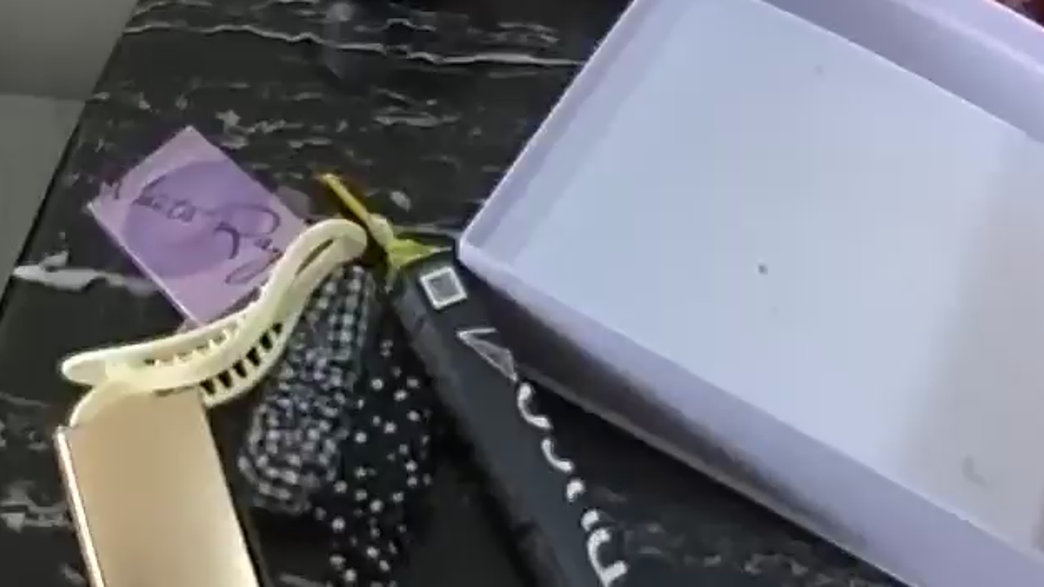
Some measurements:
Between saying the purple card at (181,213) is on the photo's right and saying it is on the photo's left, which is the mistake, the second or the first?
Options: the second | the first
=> the first
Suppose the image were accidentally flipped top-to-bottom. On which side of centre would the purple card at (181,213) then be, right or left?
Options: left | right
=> left
